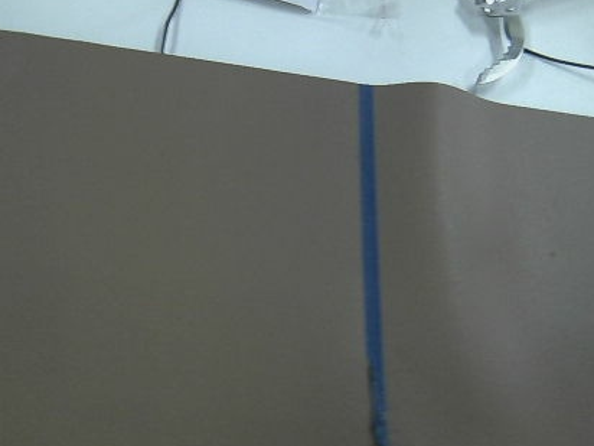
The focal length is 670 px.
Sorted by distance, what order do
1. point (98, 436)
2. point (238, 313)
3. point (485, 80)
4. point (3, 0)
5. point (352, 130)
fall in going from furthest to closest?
point (485, 80) → point (3, 0) → point (352, 130) → point (238, 313) → point (98, 436)

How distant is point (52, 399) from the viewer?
0.342 meters

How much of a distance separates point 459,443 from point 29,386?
236 mm

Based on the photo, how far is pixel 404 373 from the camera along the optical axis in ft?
1.265

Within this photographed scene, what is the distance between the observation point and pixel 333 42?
0.633 m

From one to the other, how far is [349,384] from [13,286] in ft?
0.646

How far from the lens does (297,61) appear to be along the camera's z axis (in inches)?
24.23

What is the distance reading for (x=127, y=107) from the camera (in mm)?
435

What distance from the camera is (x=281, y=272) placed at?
401 mm

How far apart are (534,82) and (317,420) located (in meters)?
0.432

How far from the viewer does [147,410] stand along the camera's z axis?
0.349 metres

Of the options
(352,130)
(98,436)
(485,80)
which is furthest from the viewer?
(485,80)

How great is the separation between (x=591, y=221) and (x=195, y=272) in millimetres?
267

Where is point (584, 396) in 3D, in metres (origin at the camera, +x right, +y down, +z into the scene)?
(0.169, 0.102, 0.400)

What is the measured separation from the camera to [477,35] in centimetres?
67.0

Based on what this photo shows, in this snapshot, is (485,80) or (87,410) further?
(485,80)

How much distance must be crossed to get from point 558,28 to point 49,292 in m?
0.564

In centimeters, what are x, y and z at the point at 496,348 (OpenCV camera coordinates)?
(11.9, 7.5, 40.4)

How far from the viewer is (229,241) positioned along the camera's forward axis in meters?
0.404

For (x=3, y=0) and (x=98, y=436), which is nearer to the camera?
(x=98, y=436)

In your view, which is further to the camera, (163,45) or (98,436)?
(163,45)

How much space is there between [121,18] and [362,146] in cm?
28.0

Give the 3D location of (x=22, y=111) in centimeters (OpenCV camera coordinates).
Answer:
(-17.3, -7.0, 41.9)
